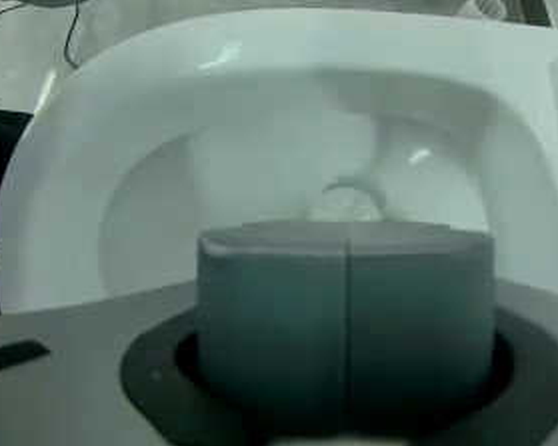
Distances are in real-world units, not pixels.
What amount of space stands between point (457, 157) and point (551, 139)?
115 millimetres

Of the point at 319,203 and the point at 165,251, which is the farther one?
the point at 319,203

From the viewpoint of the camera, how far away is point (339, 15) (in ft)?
0.556

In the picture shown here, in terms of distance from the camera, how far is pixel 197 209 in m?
0.343

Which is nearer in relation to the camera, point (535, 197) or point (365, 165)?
point (535, 197)

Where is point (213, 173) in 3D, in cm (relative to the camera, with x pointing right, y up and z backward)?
(-6.9, 4.9, -31.6)

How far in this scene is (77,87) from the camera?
185 mm

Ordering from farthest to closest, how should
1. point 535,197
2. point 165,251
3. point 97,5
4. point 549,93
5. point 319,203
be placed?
1. point 97,5
2. point 319,203
3. point 165,251
4. point 535,197
5. point 549,93

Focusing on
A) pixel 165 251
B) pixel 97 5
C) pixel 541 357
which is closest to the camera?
pixel 541 357

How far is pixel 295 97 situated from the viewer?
0.677ft

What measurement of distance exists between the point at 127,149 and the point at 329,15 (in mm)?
186

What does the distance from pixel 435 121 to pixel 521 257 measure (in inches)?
5.53

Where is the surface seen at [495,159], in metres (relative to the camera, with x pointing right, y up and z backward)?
(0.183, 0.044, -0.213)

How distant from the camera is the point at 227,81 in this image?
18.8cm

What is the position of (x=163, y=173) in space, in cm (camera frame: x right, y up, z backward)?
(-11.1, 4.3, -28.7)

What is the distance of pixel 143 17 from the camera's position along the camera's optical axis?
647 millimetres

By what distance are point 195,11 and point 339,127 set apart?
24.32 inches

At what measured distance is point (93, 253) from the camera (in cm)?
25.1

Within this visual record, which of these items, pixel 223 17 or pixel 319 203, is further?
pixel 319 203

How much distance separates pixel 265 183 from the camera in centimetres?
34.4

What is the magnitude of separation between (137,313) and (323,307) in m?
0.047

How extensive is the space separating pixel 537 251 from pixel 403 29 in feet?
0.667

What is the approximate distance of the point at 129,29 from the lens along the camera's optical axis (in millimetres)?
651
